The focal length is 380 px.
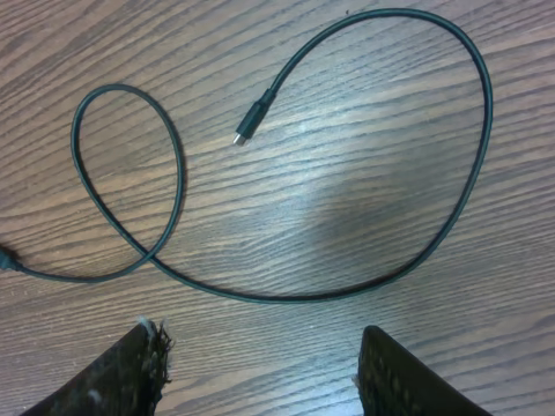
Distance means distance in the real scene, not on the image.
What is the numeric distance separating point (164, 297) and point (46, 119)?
16.1 centimetres

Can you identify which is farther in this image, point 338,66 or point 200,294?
point 200,294

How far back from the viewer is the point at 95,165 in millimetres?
273

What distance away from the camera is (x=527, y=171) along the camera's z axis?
0.224 meters

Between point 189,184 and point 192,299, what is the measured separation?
84 millimetres

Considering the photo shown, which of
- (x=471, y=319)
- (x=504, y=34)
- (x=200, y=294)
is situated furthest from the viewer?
(x=200, y=294)

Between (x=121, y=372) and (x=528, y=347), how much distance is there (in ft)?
0.842

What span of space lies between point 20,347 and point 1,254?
81mm

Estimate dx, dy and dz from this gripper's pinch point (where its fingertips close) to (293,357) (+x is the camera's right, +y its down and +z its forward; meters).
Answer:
(0.014, 0.071, 0.169)

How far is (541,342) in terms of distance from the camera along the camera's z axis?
0.234 m

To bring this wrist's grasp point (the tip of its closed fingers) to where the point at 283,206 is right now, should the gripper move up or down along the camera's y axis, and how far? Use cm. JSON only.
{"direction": "up", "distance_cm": 3.6}

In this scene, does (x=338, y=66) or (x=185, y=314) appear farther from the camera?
(x=185, y=314)

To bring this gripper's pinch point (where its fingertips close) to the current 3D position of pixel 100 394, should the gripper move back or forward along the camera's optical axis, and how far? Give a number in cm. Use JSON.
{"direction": "back", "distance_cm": 3.5}

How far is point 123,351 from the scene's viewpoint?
0.074 metres

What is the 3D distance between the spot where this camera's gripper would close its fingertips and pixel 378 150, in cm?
17.2

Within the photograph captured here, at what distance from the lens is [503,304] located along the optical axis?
236 millimetres

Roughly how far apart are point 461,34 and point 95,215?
27.3cm

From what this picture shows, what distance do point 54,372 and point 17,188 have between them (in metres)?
0.153

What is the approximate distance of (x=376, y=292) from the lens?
0.248m

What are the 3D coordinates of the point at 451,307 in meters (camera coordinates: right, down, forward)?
(0.111, 0.064, 0.241)

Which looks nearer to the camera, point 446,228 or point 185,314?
point 446,228

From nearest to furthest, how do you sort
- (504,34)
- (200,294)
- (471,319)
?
(504,34)
(471,319)
(200,294)

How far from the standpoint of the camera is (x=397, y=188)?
23.8 cm

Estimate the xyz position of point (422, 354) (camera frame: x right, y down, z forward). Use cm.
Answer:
(9.5, 9.6, 24.8)

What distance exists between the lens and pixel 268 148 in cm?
24.9

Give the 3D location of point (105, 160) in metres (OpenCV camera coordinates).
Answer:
(-0.126, -0.035, 0.271)

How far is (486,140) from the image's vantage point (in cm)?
22.5
